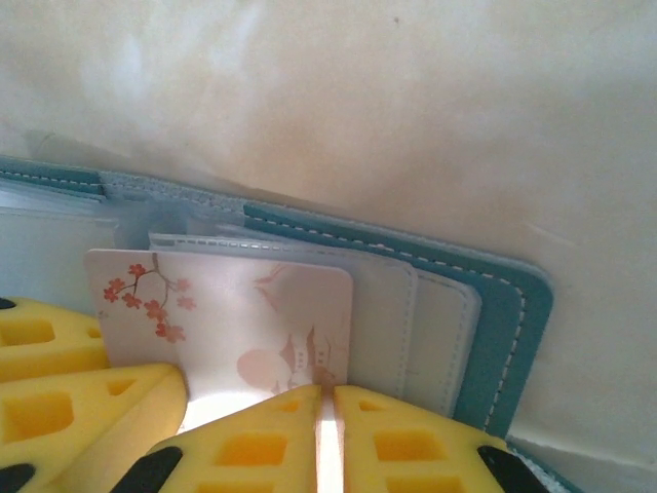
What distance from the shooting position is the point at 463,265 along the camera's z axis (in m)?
0.07

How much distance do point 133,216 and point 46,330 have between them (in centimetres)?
3.4

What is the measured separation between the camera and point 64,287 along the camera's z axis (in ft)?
0.34

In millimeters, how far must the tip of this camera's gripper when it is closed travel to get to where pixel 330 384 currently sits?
8

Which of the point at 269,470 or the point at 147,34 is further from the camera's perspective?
the point at 147,34

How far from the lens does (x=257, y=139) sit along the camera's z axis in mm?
77

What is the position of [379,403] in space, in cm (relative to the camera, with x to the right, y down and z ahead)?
(1.0, 3.0, 7.9)

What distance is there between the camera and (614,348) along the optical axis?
2.52 inches

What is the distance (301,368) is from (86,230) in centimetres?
5.9

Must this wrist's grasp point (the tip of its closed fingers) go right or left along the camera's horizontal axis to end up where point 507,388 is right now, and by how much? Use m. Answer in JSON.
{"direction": "right", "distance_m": 0.032}

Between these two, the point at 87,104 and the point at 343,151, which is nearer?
the point at 343,151

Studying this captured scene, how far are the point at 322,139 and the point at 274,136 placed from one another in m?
0.01

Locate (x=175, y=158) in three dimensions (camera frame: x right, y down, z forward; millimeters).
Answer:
(-34, -20, 89)

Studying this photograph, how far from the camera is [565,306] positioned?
0.07 metres

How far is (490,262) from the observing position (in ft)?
0.22

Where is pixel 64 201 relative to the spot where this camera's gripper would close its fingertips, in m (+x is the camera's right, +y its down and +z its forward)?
(-0.064, -0.047, 0.002)

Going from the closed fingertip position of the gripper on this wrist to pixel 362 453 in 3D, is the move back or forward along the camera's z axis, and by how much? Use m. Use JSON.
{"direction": "back", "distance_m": 0.032}

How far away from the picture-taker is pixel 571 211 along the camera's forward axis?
0.06 m

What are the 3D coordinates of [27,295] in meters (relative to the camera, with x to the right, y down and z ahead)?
(-0.082, 0.012, 0.109)

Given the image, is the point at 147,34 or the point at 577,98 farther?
the point at 147,34

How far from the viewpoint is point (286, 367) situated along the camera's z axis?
0.291 ft

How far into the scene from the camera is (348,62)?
0.207 ft

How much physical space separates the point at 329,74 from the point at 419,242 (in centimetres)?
3.2

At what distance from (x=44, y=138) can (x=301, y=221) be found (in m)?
0.08

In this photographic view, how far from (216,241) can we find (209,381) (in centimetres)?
3.5
